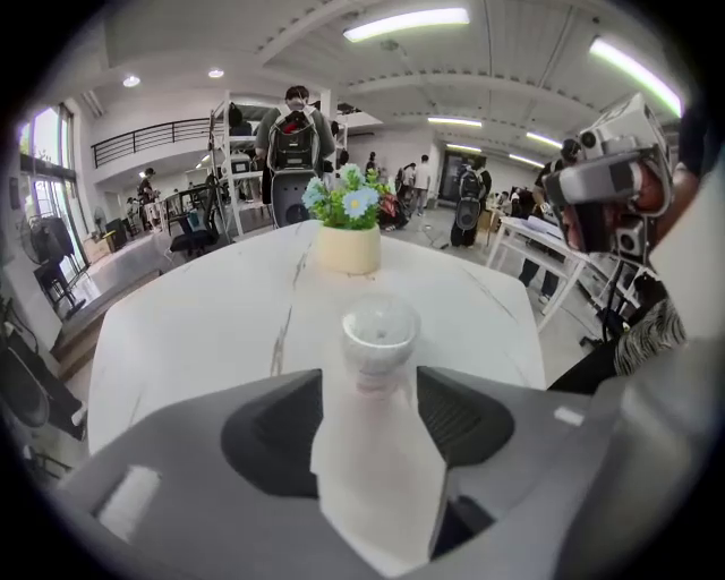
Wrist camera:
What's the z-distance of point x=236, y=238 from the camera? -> Approx. 211 centimetres.
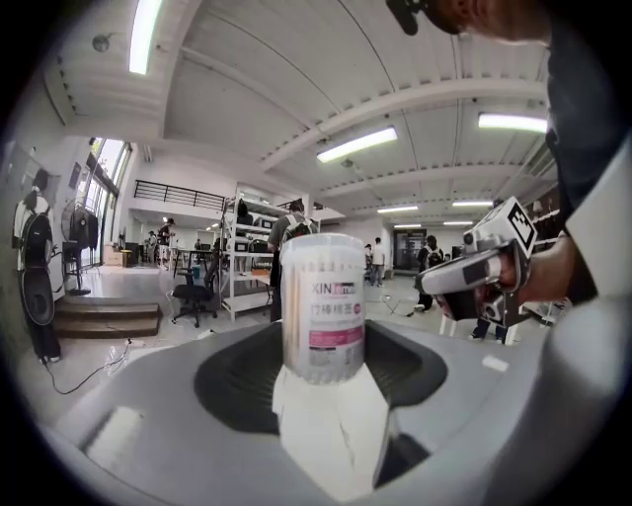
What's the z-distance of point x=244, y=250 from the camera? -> Approx. 228 centimetres.
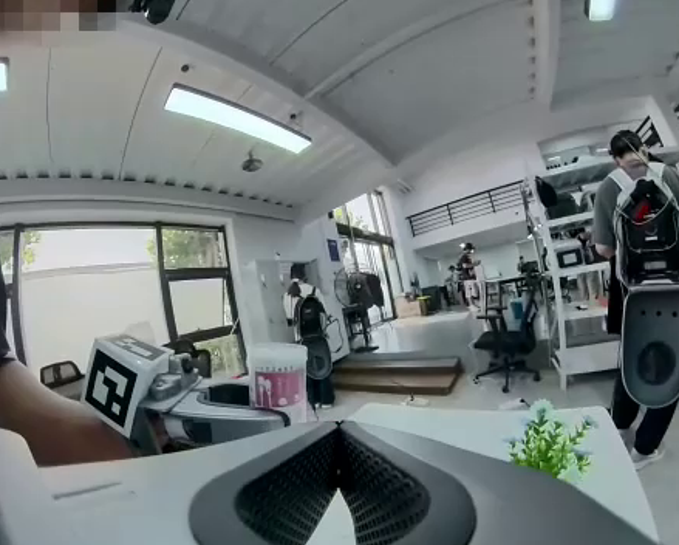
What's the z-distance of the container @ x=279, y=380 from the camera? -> Approx. 18 centimetres.
